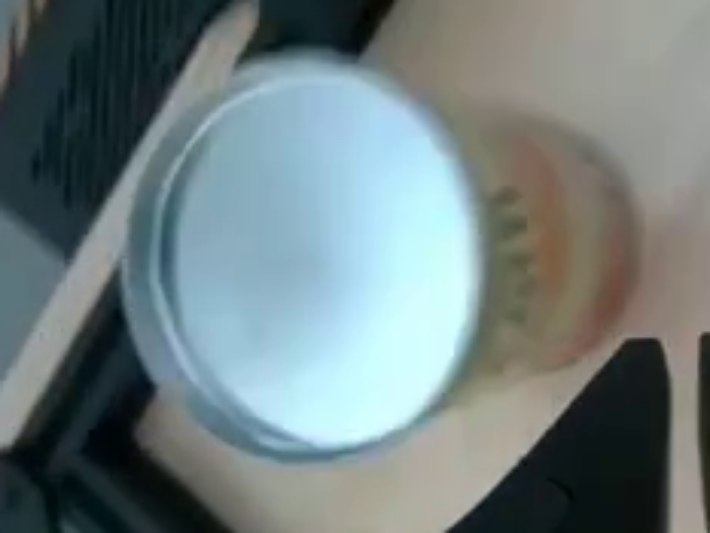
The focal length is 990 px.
**Question:** Can you tell how far the spot at pixel x=287, y=196 is from the camera, in inches?
**Answer:** 6.7

**Question:** Can you tell how far the spot at pixel x=248, y=25 is from the camera, in inches?
**Answer:** 11.3

**Question:** Can you tell how far the spot at pixel x=486, y=50 is from the camera, in inches?
**Answer:** 10.1

**Question:** Can you tell how far the spot at pixel x=455, y=13 is from the camera, in inches?
**Answer:** 10.3

**Question:** Can you tell how far the spot at pixel x=479, y=348 is from the camera, in inches?
**Answer:** 6.4

